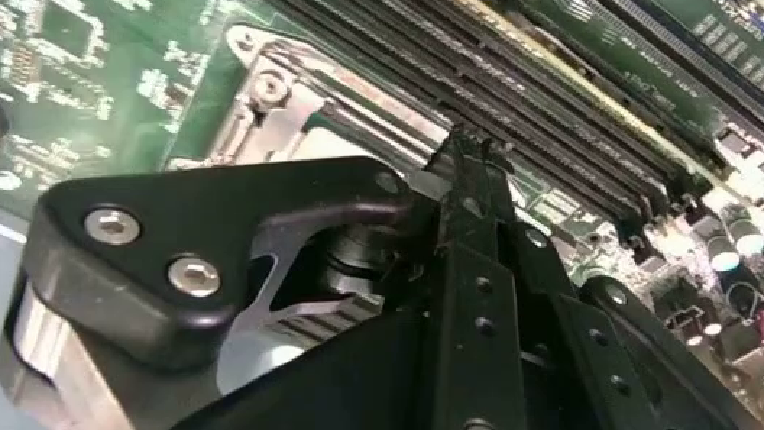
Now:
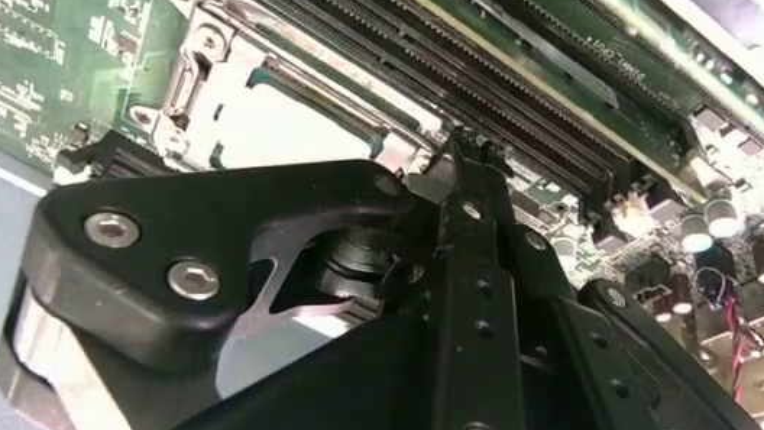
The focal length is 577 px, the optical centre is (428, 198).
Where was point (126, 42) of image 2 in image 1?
[178, 95]
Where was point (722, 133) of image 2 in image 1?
[744, 156]
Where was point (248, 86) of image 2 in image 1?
[303, 130]
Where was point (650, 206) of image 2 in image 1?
[690, 223]
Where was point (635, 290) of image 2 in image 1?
[668, 314]
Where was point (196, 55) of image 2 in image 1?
[252, 102]
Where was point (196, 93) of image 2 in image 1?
[247, 140]
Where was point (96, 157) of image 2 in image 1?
hidden
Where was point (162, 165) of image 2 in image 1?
hidden
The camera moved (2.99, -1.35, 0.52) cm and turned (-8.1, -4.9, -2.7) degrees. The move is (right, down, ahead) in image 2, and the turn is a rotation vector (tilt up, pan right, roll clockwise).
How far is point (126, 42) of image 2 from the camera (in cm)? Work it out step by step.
In image 1: (178, 95)
Lens distortion: small
With the camera's turn undone = (178, 95) rotated by (8.1, 4.9, 2.7) degrees = (234, 2)
Disparity in x = 234 − 126 = 108 px
Pixels from centre = 234 − 428 = -194 px
Depth = (focal length × move right − pixels from centre × move ahead) / disparity = (577 × 2.99 − (-194) × 0.52) / 108 = (1725.23 − (-100.88)) / 108 = 1826.11 / 108 = 16.9 cm
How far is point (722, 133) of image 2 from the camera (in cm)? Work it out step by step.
In image 1: (744, 156)
Lens distortion: small
With the camera's turn undone = (744, 156) rotated by (8.1, 4.9, 2.7) degrees = (822, 85)
Disparity in x = 822 − 722 = 100 px
Pixels from centre = 822 − 428 = 394 px
Depth = (focal length × move right − pixels from centre × move ahead) / disparity = (577 × 2.99 − 394 × 0.52) / 100 = (1725.23 − 204.88) / 100 = 1520.35 / 100 = 15.2 cm
